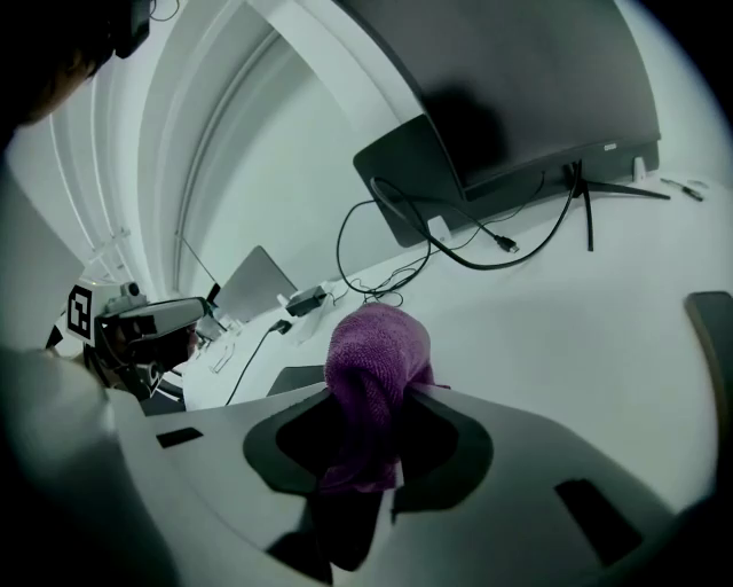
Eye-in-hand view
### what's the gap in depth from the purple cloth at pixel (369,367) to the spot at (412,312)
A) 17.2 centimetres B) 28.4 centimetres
A)

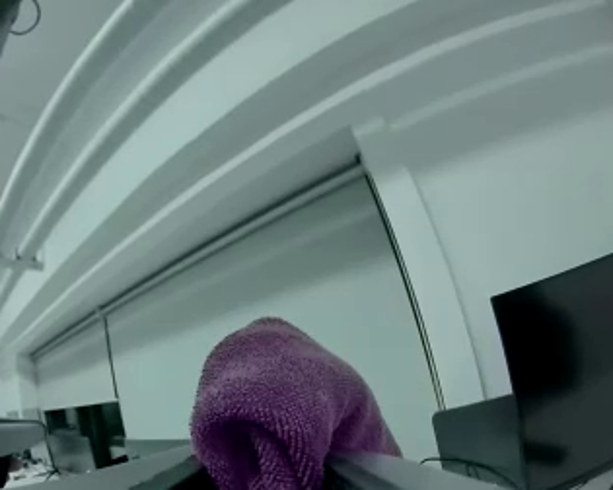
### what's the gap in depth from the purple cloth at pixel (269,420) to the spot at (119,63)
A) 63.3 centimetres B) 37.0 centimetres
A)

